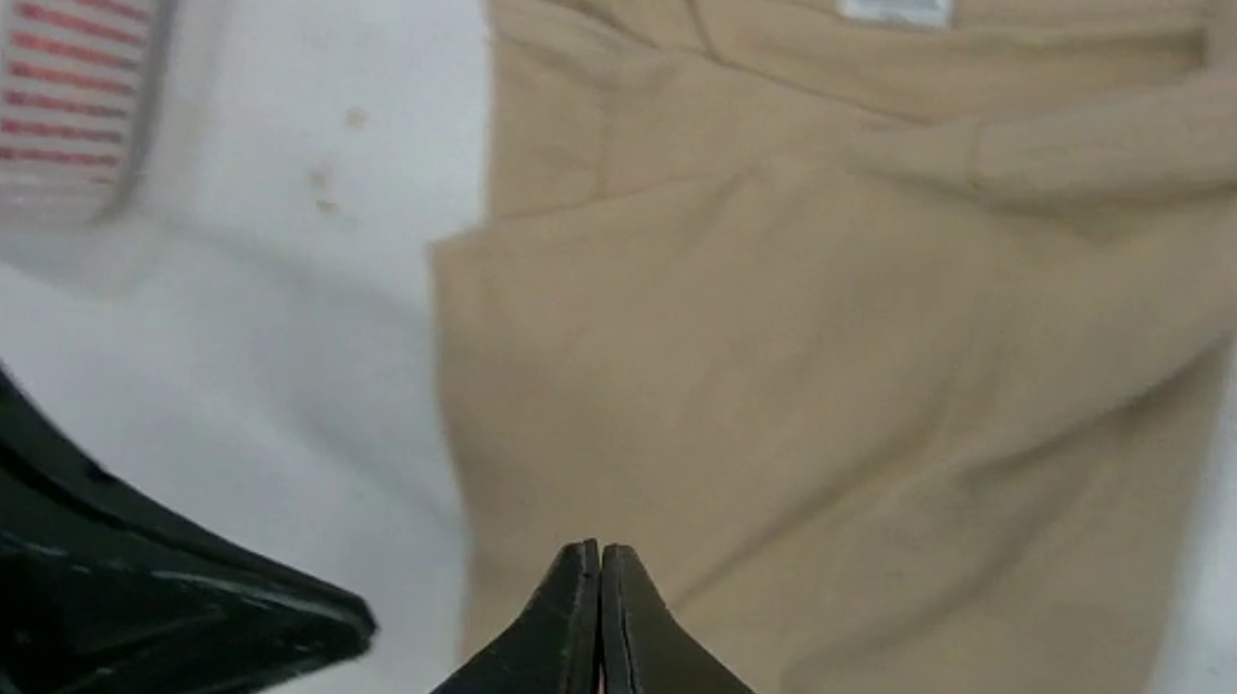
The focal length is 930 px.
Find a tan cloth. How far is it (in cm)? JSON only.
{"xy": [839, 315], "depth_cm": 27.9}
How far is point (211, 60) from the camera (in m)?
0.42
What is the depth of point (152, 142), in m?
0.45
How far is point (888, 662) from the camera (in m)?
0.28
